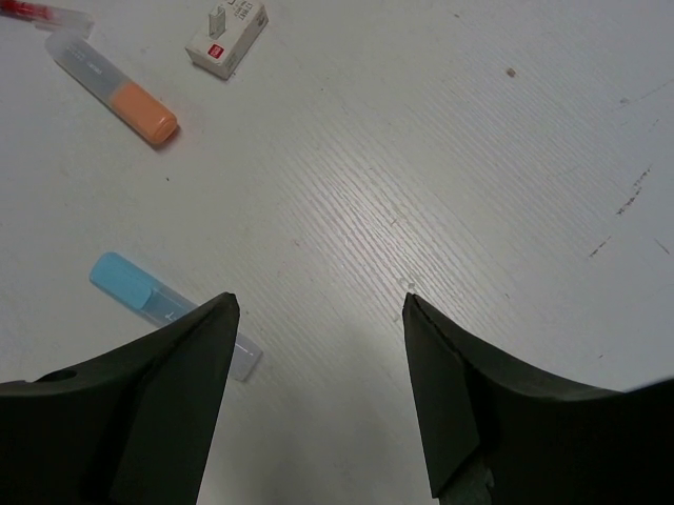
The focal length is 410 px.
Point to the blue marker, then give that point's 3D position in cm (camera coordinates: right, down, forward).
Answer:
(170, 303), at (-10.1, 2.7, 24.8)

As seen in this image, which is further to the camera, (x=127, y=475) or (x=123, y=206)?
(x=123, y=206)

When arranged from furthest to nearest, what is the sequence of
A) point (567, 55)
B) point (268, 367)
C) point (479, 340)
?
point (567, 55) → point (268, 367) → point (479, 340)

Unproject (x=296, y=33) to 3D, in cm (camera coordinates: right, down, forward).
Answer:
(-2.9, -15.7, 28.5)

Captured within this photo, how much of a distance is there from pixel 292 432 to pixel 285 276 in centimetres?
9.2

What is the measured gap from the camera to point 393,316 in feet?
0.81

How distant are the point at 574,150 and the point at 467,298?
0.384ft

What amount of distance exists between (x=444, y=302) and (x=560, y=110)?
0.478 feet

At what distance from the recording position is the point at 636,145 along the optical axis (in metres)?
0.26

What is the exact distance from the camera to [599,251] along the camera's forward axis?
0.807 feet

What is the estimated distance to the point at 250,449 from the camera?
0.24 m

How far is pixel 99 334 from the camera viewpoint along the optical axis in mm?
258

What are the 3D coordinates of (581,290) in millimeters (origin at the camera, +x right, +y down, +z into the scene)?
(145, 19, 243)

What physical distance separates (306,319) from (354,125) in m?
0.13

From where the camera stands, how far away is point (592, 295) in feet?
0.79

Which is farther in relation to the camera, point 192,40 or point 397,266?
point 192,40

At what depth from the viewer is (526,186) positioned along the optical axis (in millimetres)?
256

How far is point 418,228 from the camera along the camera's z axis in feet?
0.84
